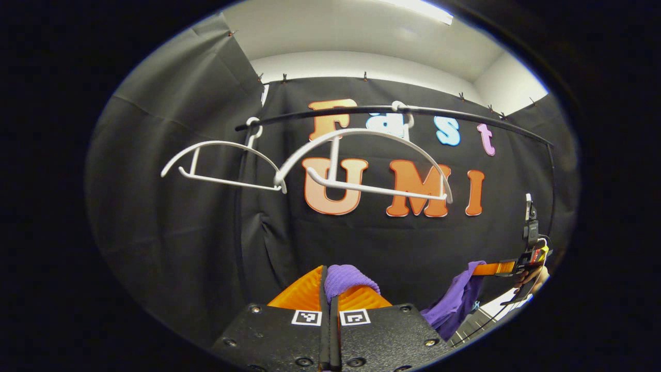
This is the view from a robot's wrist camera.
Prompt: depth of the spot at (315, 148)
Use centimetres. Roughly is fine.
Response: 80 centimetres

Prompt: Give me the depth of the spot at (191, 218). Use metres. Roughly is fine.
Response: 0.38 metres

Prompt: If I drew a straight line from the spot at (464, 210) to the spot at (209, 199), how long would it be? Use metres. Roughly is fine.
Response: 1.20 metres

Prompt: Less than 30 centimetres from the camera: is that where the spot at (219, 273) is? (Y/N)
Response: N

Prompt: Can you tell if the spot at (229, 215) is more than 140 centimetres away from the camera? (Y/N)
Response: N

